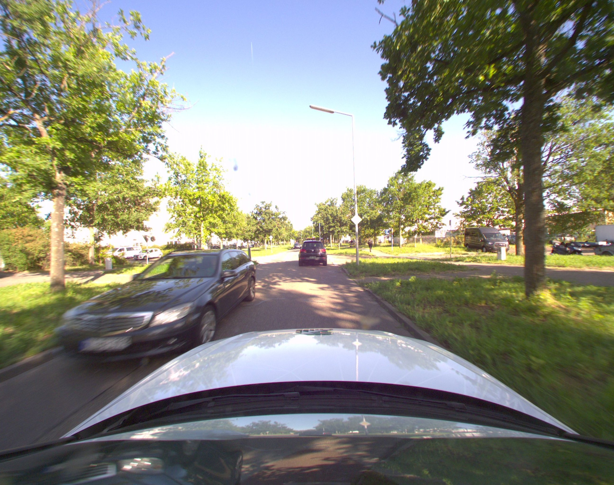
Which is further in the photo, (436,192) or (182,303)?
(436,192)

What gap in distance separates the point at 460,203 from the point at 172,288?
37.4m

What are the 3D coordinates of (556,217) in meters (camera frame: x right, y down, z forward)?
(31.70, -2.95, 29.73)

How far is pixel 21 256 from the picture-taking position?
1442 cm

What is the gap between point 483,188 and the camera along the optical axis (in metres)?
29.9

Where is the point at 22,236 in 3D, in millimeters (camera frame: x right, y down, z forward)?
(-18485, -264, 14690)

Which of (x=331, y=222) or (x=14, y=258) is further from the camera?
(x=331, y=222)

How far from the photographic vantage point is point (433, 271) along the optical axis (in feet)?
31.1

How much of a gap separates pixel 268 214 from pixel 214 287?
37663 mm

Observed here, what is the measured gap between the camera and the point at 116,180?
27.1 ft

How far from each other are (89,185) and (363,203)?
47203 millimetres

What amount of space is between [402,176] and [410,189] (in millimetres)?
25322

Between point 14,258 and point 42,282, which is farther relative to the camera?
point 14,258

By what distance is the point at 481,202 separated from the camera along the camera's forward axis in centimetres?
3204

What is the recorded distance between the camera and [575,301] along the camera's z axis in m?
3.91

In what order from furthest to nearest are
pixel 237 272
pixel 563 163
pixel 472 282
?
pixel 563 163 > pixel 472 282 > pixel 237 272

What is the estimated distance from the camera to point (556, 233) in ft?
96.9

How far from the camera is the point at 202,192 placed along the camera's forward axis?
14016mm

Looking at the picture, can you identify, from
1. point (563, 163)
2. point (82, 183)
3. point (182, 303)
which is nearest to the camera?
point (182, 303)

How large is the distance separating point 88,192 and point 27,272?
12.7 m

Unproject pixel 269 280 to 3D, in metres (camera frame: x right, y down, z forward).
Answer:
(-1.73, 1.59, 9.42)

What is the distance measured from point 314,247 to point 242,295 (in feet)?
29.9

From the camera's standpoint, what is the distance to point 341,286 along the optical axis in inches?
315
